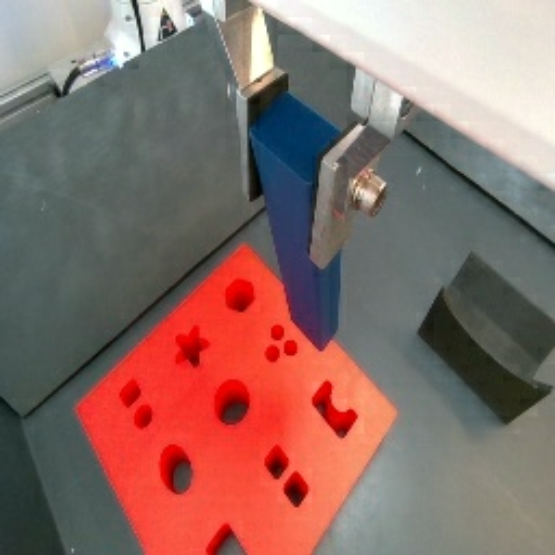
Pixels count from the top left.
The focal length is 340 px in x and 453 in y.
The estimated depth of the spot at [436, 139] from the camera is 0.552m.
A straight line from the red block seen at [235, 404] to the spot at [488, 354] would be 0.273m long.
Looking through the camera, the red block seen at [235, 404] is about 0.378m away.
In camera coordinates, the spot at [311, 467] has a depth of 0.313m.
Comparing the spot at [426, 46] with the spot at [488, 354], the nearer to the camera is the spot at [426, 46].
